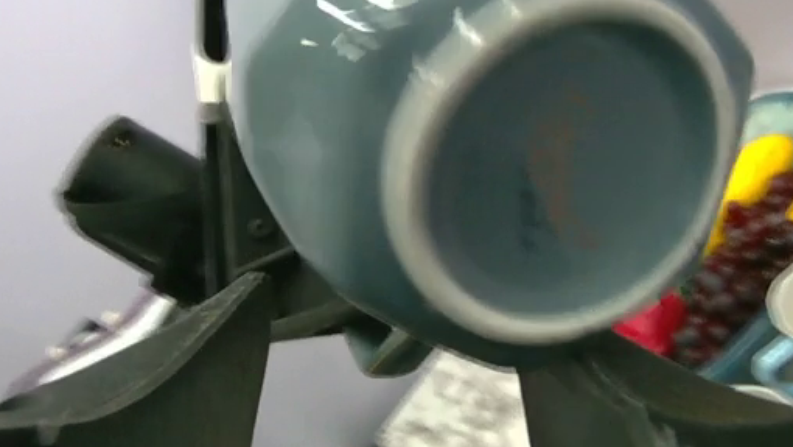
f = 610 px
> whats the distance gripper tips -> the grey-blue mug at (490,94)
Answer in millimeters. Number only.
77
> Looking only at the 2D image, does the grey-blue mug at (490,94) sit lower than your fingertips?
no
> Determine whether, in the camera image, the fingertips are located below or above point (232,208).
below
